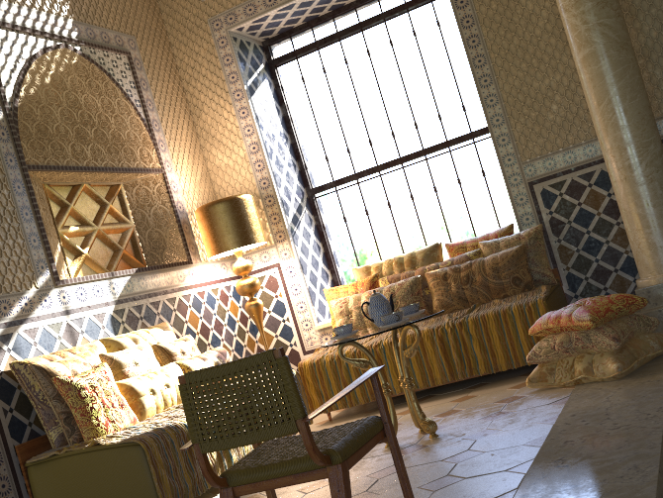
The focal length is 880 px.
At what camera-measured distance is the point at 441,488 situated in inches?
216

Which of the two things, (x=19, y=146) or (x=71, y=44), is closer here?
(x=19, y=146)

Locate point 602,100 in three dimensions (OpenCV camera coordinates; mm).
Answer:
(2700, -1478, 8806)

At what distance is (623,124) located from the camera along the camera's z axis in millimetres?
8717

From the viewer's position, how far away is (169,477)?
6785 mm

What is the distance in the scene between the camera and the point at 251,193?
11337mm

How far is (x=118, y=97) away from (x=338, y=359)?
3940 mm

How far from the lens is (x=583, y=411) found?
6498 mm

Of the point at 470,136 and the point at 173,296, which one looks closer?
the point at 173,296

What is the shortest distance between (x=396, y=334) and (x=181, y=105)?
527 cm

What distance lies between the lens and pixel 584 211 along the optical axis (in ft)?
32.2

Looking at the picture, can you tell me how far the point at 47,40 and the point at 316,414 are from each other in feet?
21.7

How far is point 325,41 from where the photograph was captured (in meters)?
11.8

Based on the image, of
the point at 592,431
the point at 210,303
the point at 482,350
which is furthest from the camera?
the point at 210,303

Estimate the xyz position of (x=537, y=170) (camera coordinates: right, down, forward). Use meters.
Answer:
(2.34, -0.88, 9.96)

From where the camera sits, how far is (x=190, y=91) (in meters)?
11.6

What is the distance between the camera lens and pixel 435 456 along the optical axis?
642cm

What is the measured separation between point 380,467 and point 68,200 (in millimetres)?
4648

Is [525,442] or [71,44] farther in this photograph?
[71,44]

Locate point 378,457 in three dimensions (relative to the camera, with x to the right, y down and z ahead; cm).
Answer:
(38, 168, 699)

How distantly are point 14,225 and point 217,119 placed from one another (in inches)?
158

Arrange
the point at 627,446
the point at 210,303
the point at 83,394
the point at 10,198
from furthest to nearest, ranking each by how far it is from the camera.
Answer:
the point at 210,303 > the point at 10,198 > the point at 83,394 > the point at 627,446

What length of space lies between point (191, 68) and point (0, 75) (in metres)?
3.45
